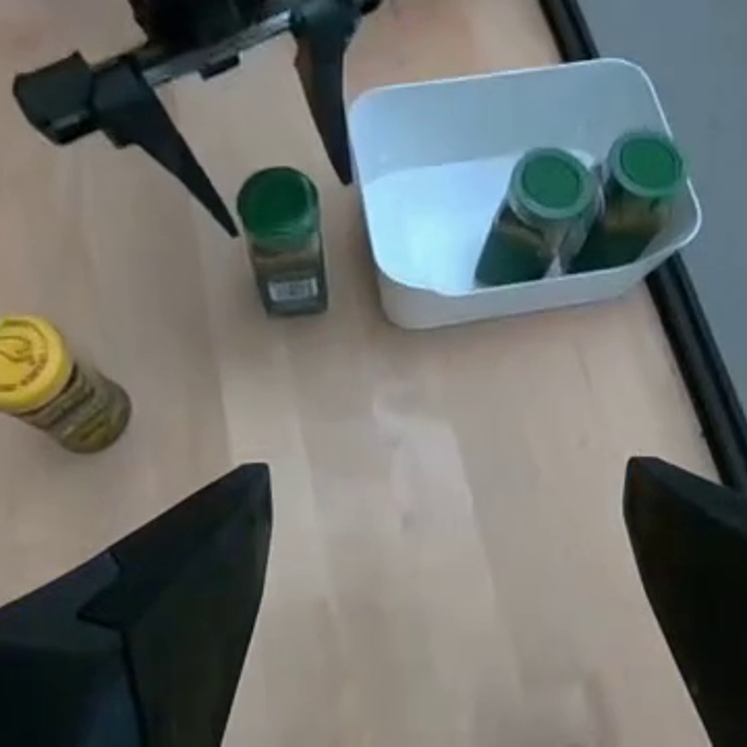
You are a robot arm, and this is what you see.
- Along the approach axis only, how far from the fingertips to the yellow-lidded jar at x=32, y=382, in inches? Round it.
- 8 inches.
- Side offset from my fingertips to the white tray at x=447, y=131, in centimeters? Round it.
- Right: 4 centimeters.
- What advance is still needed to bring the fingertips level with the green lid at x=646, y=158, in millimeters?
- 292 millimeters.
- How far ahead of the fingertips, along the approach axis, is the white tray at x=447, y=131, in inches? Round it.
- 15 inches.
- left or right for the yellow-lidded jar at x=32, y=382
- Left.
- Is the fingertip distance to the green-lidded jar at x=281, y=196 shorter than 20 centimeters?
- No.
